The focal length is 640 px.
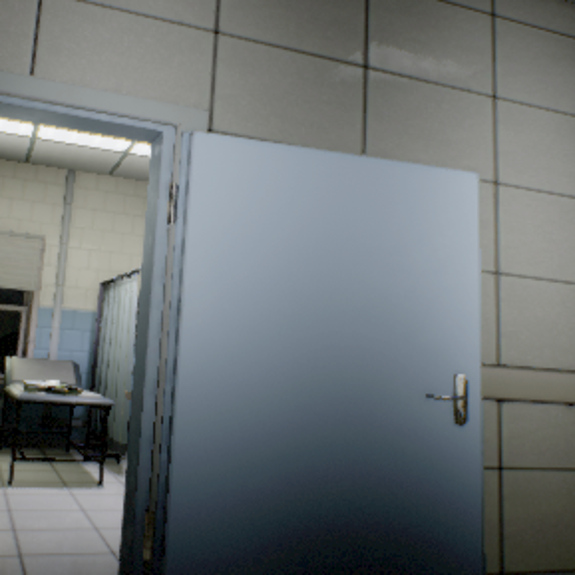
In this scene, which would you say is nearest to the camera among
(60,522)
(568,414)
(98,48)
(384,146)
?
(98,48)

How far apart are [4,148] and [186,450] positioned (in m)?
5.36

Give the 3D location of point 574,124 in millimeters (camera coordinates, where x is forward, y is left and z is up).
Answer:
(3931, -1591, 947)

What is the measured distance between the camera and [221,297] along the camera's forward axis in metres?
2.70

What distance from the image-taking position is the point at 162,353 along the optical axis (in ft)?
8.67

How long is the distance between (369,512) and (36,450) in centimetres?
506

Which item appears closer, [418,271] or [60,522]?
[418,271]

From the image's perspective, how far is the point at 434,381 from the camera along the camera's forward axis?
304 centimetres

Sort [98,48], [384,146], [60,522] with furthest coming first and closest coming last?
1. [60,522]
2. [384,146]
3. [98,48]

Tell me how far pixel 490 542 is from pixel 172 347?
1.87m

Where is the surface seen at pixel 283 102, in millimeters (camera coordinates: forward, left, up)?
(3063, 38, 896)

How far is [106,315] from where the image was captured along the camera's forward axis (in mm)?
6821

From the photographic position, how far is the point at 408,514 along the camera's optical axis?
293 cm

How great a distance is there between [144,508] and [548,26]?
136 inches

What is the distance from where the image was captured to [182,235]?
8.91 feet

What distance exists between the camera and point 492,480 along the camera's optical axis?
134 inches

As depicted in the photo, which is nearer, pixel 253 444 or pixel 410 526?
pixel 253 444

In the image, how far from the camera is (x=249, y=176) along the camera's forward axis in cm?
280

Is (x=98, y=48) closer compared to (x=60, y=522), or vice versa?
(x=98, y=48)

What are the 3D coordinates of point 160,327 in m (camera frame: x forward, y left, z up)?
(2.67, 0.56, -0.17)

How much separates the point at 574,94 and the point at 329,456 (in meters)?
2.61

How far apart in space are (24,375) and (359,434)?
4.73 m

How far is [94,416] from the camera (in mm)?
6671
